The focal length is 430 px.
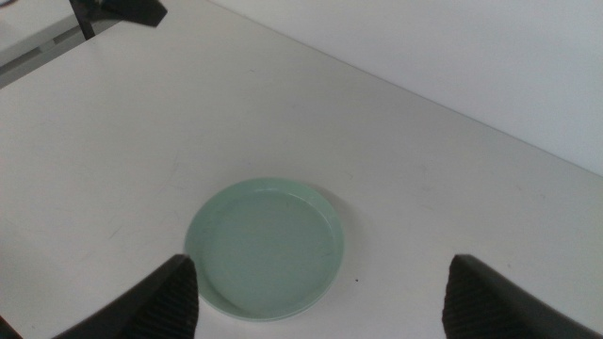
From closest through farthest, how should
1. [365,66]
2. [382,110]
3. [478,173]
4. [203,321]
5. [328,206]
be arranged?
[203,321] → [328,206] → [478,173] → [382,110] → [365,66]

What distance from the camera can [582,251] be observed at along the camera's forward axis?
524 mm

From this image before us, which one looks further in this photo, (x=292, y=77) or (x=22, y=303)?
(x=292, y=77)

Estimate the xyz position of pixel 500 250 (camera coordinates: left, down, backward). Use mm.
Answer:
(-244, 100, -526)

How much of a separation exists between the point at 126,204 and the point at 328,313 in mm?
295

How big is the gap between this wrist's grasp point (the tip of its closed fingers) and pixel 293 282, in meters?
0.388

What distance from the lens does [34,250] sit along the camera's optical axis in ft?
1.715

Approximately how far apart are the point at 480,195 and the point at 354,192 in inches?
6.60

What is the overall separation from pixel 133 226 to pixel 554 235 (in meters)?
0.530

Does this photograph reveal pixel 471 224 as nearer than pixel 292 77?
Yes

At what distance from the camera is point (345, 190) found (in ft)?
1.879

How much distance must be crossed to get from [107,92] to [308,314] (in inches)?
18.39

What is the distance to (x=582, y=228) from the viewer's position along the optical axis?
1.787ft

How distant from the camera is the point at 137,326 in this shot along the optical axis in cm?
7.9

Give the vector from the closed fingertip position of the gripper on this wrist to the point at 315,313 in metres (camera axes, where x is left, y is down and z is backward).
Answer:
(-0.008, 0.130, -0.359)

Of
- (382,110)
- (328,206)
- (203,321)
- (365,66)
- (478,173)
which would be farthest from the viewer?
(365,66)

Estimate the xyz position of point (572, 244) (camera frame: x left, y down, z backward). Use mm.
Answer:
(-335, 94, -531)

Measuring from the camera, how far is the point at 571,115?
1.887ft

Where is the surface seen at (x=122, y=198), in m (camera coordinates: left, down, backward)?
(0.236, 0.039, -0.566)

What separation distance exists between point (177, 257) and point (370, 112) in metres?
0.569

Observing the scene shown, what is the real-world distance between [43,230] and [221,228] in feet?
0.736

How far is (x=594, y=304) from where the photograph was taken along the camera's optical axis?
48.3 centimetres

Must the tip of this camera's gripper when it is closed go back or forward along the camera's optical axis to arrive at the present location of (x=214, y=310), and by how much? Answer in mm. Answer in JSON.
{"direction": "forward", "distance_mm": 359}

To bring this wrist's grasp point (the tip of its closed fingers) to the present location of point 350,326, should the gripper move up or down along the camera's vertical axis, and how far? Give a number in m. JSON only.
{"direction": "down", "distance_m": 0.142}

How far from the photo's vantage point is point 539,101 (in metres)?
0.590

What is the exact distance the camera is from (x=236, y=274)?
1.637 ft

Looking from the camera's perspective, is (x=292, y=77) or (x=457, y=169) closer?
(x=457, y=169)
